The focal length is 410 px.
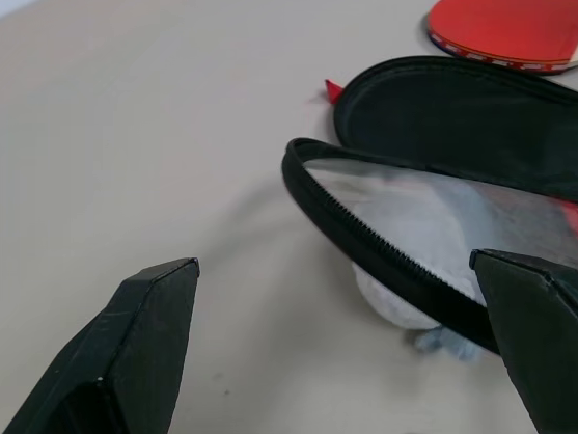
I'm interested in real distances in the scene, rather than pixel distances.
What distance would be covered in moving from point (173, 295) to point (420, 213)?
0.115 metres

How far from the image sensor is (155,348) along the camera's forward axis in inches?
2.90

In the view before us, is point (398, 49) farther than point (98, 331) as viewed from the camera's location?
Yes

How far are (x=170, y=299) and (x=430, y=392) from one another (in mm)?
129

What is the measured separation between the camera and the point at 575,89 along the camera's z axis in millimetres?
303

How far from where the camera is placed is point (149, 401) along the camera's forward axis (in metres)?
0.070

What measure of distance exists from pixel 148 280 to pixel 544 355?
0.248 ft

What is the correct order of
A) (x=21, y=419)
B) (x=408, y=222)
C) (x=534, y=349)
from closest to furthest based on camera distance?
1. (x=21, y=419)
2. (x=534, y=349)
3. (x=408, y=222)

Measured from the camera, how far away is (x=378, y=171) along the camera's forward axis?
172mm

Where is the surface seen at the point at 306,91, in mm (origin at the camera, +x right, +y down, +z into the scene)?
(13, -95, 311)

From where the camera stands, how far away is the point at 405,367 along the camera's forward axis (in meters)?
0.173

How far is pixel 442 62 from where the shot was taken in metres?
0.315

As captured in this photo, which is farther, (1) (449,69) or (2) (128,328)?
(1) (449,69)

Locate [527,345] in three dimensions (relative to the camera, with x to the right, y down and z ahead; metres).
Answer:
(0.047, 0.025, 0.079)

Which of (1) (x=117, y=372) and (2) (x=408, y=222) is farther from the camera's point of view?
(2) (x=408, y=222)

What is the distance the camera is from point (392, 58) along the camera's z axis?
0.342 meters

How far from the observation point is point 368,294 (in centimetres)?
16.5

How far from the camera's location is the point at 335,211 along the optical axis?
0.395 feet

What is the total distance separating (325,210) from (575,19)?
0.356m

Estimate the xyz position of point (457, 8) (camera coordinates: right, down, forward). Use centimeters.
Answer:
(15.3, -19.0, 36.9)

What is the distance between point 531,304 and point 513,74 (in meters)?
0.287

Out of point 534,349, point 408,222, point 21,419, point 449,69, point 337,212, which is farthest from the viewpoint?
point 449,69

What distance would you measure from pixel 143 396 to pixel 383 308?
11.4 cm
